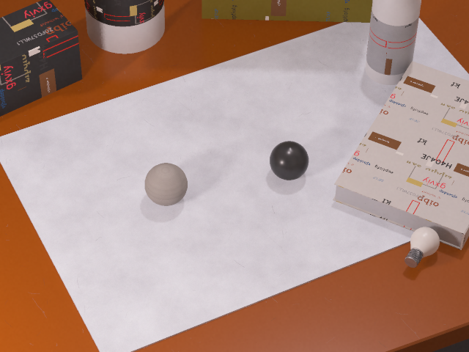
1. I'd like to know the distance between the book at pixel (415, 158) and the ball at pixel (289, 160).
About 0.13 m
2. For this image, determine the depth of the ball at pixel (289, 160).
About 1.38 m
3. Estimate the camera's range to the bulb at pixel (422, 246).
About 1.32 m
4. Check whether the distance from the camera to point (7, 134) exceeds 2 m.
Nope
5. Based on this photo, what's the distance between the bulb at pixel (422, 246) and point (7, 134)?
About 0.45 m
6. Can you estimate how far point (1, 76) is from point (23, 342)?
About 0.30 m
7. So how far is point (127, 8) from point (454, 106)?
About 0.36 m
